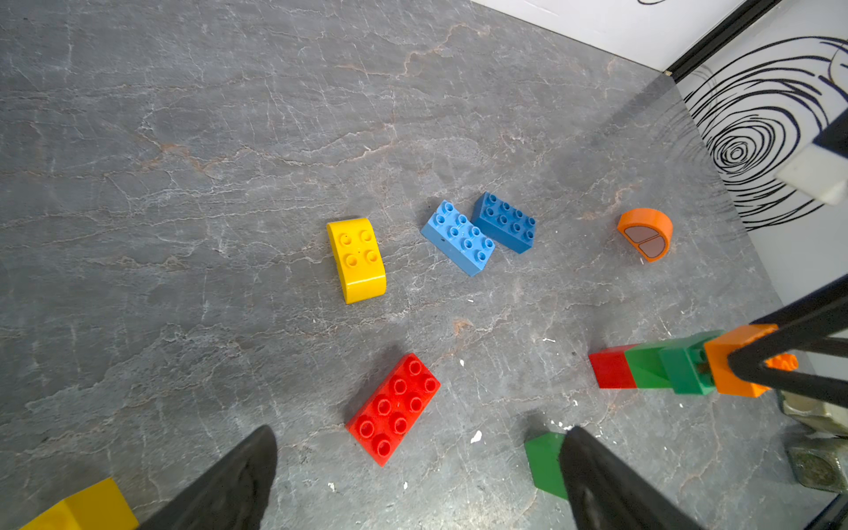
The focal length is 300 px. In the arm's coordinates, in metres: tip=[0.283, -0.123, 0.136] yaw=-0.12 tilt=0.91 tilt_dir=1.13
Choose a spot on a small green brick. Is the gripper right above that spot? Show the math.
Small green brick: pixel (543, 463)
Going straight down, the gripper lands at: (354, 413)
Error right in the picture ≈ 0.148 m
Error up in the picture ≈ -0.036 m
Picture right, in the arm's axes = (cos(yaw), sin(yaw)) = (cos(-0.12), sin(-0.12)) = (0.993, -0.120)
Picture up, in the arm's axes = (-sin(yaw), cos(yaw)) = (0.120, 0.993)
Move = error right * picture right + error up * picture up = 0.148 * (0.993, -0.120) + (-0.036) * (0.120, 0.993) = (0.143, -0.054) m
Target = tip + move = (0.283, -0.123) + (0.143, -0.054) = (0.426, -0.177) m
Length of the move = sqrt(0.143^2 + (-0.054)^2) = 0.153 m
Lined up (within 0.02 m)? 0.153 >= 0.02, so no
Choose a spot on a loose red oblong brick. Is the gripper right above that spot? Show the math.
Loose red oblong brick: pixel (394, 407)
Going straight down, the gripper lands at: (354, 413)
Error right in the picture ≈ 0.026 m
Error up in the picture ≈ 0.003 m
Picture right, in the arm's axes = (cos(yaw), sin(yaw)) = (cos(-0.12), sin(-0.12)) = (0.993, -0.120)
Picture up, in the arm's axes = (-sin(yaw), cos(yaw)) = (0.120, 0.993)
Move = error right * picture right + error up * picture up = 0.026 * (0.993, -0.120) + 0.003 * (0.120, 0.993) = (0.026, 0.000) m
Target = tip + move = (0.283, -0.123) + (0.026, 0.000) = (0.309, -0.123) m
Length of the move = sqrt(0.026^2 + 0.000^2) = 0.026 m
Lined up (within 0.02 m)? 0.026 >= 0.02, so no
